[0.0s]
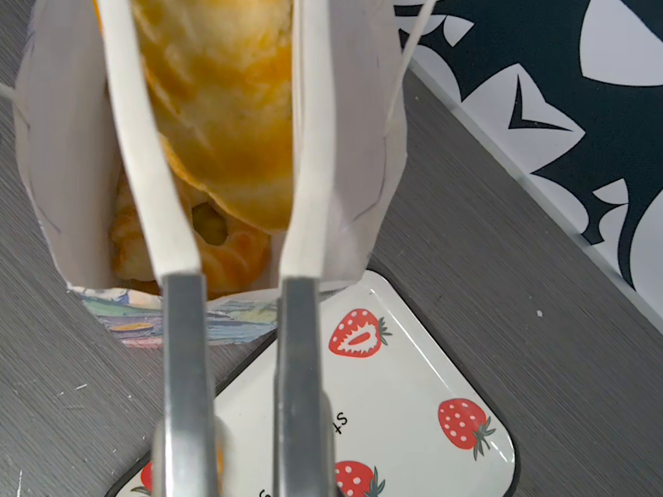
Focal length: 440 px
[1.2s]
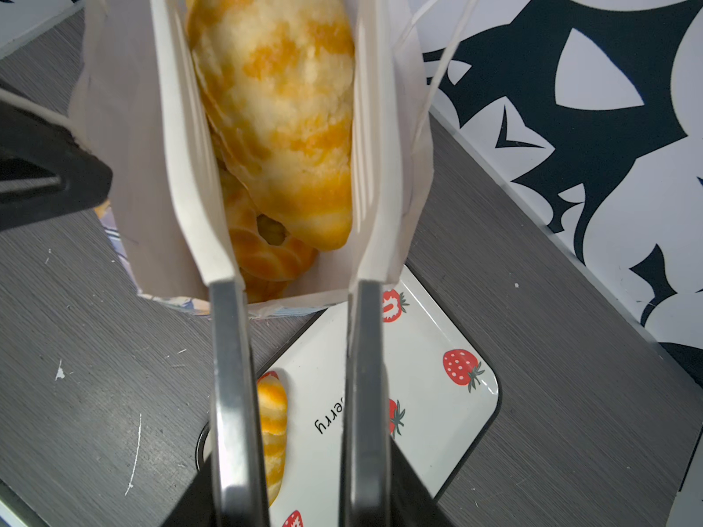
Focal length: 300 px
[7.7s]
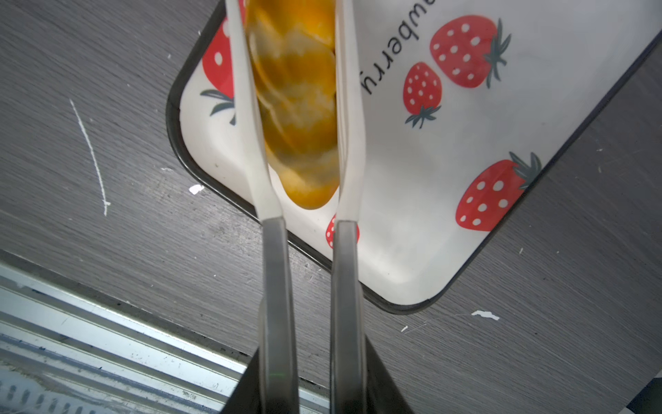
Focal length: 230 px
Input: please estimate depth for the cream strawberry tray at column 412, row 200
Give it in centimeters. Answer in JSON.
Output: {"answer_cm": 20.3}
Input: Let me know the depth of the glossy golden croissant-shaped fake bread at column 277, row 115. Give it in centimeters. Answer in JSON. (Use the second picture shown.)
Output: {"answer_cm": 10.4}
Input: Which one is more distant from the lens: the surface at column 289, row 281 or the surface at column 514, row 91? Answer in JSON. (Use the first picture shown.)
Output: {"answer": "surface at column 514, row 91"}
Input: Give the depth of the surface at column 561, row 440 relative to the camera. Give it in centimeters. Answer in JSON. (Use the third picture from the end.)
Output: {"answer_cm": 52.7}
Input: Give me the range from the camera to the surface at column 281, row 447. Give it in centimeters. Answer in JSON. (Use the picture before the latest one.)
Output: {"answer_cm": 32.1}
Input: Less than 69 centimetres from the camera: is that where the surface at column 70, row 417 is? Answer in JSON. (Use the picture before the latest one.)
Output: {"answer": true}
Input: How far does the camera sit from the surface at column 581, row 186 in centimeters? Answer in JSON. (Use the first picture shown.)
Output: {"answer_cm": 59.7}
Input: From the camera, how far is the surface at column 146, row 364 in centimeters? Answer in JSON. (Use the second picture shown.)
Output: {"answer_cm": 31.3}
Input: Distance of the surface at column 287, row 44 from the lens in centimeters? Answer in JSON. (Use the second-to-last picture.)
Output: {"answer_cm": 10.2}
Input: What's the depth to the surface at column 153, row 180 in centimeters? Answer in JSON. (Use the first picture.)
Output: {"answer_cm": 7.3}
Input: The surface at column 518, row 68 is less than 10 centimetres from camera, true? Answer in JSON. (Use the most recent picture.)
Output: {"answer": false}
